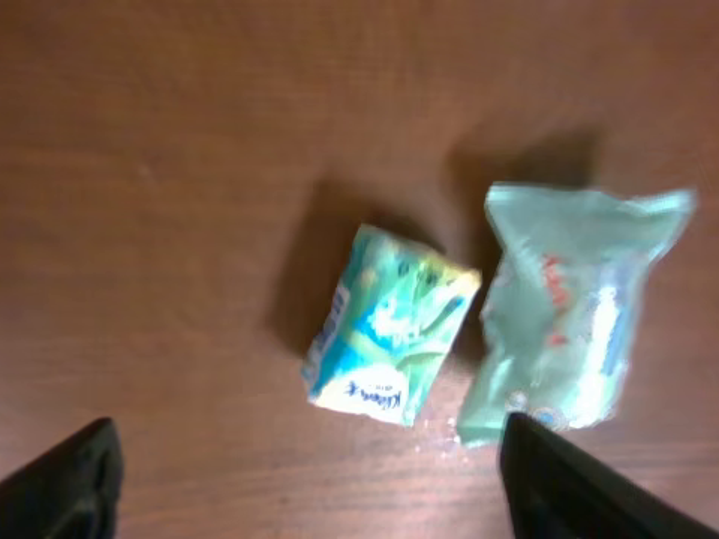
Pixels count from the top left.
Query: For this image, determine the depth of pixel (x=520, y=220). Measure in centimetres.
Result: 19.7
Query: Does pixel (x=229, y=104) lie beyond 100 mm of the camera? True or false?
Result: true
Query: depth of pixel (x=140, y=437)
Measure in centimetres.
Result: 21.1
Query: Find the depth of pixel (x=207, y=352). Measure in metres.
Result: 0.207
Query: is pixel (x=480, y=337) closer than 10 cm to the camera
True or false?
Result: false
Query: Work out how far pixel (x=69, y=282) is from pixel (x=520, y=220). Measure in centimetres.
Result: 17.9
